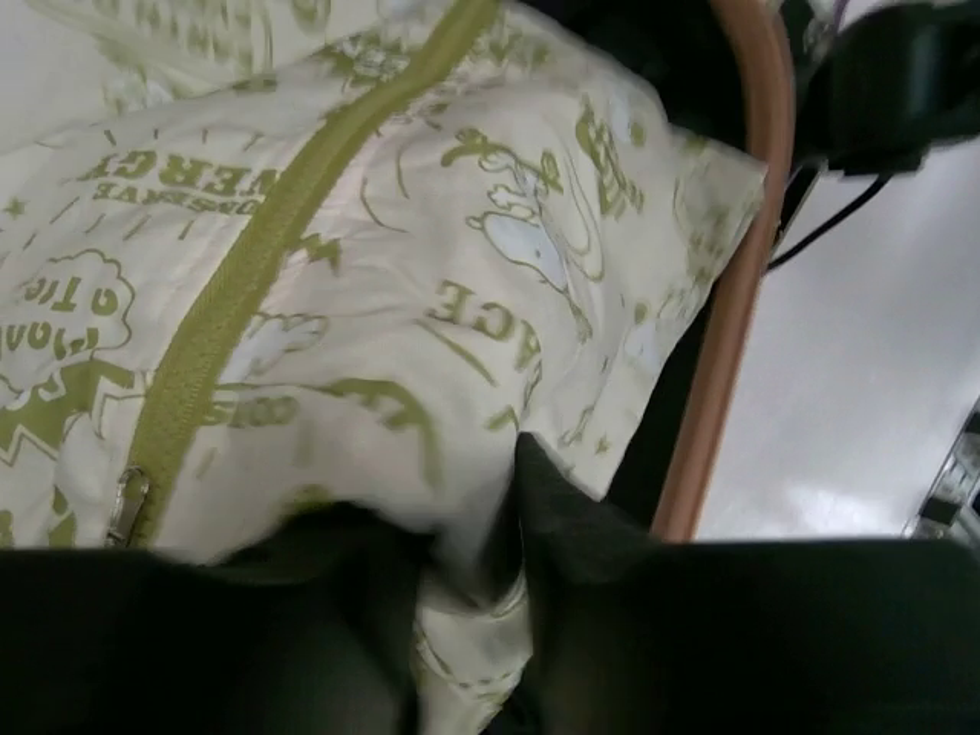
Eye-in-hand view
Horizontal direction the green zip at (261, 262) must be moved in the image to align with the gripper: right.
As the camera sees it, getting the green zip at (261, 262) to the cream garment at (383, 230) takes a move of 2.9 cm right, 0.9 cm up and 0.4 cm forward.
